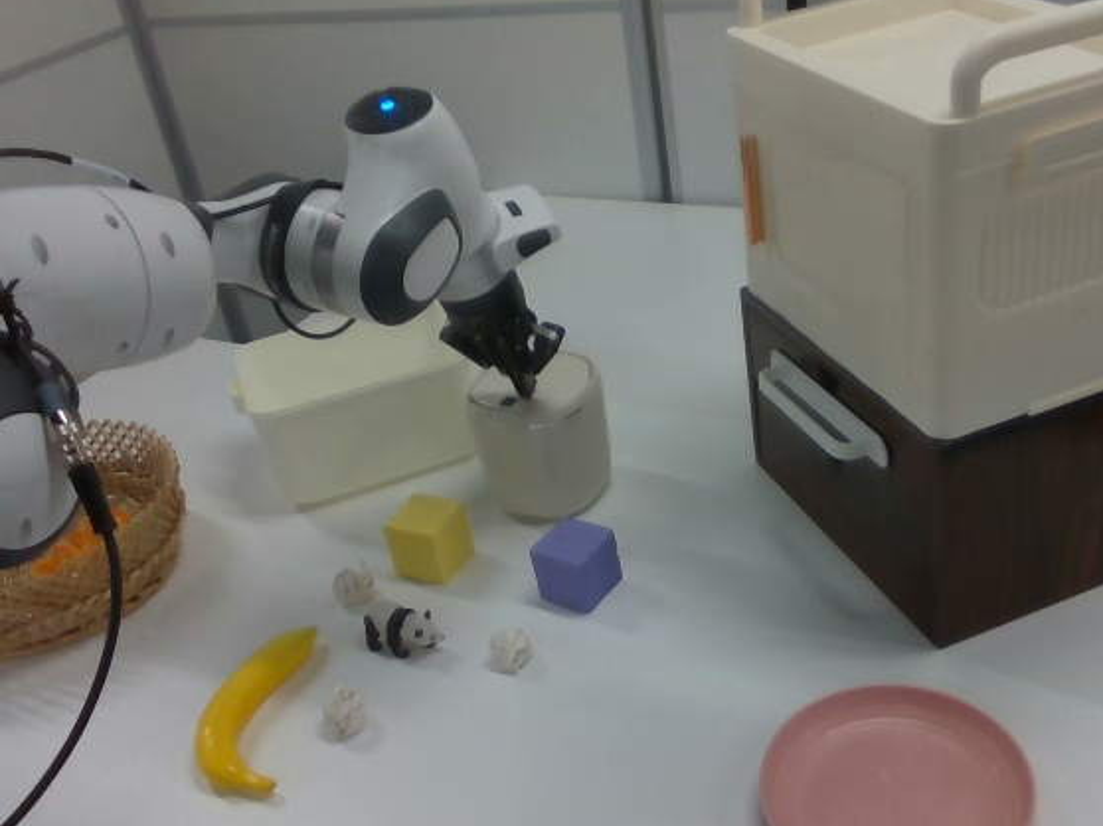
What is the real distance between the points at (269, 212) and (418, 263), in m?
0.13
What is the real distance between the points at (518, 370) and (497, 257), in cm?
16.5
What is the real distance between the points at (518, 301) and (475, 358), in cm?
10.7
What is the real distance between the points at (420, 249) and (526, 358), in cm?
26.5
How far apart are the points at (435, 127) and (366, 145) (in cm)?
5.5
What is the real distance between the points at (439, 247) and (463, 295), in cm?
10.5
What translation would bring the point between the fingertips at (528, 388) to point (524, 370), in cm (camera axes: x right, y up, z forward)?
0.0, 1.5, -4.3
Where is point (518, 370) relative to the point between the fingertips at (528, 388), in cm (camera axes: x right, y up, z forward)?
-0.5, 1.4, -4.8
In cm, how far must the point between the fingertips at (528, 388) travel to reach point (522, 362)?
5.3
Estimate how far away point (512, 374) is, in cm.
118.0
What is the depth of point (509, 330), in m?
1.11
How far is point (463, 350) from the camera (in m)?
1.16
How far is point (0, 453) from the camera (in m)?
0.57
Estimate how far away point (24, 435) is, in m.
0.58
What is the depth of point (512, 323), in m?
1.10
